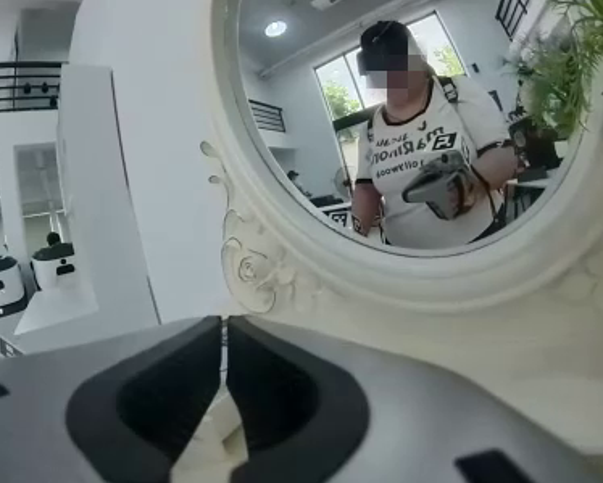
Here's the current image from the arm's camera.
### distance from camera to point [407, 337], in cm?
28.1cm

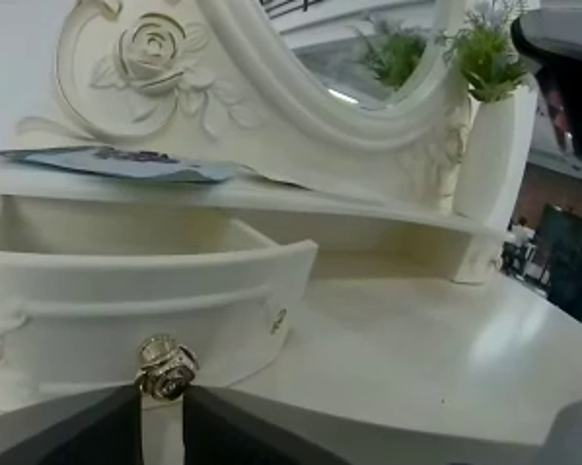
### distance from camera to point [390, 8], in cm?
47.0cm

